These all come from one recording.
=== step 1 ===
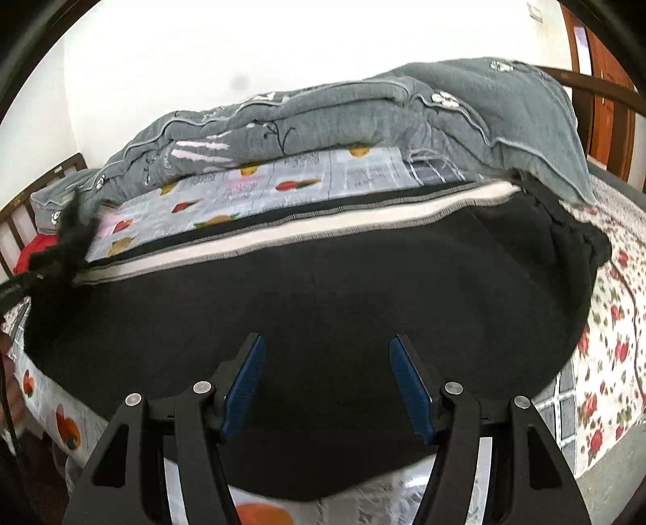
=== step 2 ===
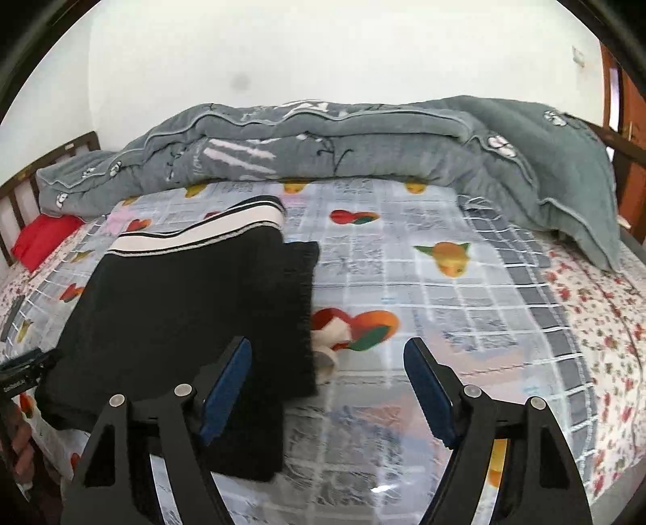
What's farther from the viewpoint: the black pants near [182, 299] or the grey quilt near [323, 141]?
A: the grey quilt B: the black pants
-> A
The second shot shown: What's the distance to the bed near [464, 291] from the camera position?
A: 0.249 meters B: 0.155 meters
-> A
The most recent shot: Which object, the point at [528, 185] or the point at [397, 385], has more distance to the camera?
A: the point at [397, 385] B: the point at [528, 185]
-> B
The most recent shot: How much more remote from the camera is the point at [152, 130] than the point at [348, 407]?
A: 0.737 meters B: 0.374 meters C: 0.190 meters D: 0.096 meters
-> B
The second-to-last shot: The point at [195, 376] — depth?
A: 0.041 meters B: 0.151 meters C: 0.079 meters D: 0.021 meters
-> B
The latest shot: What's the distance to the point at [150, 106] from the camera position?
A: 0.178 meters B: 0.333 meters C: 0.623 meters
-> C
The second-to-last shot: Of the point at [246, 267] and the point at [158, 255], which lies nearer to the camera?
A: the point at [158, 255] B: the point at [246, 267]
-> B
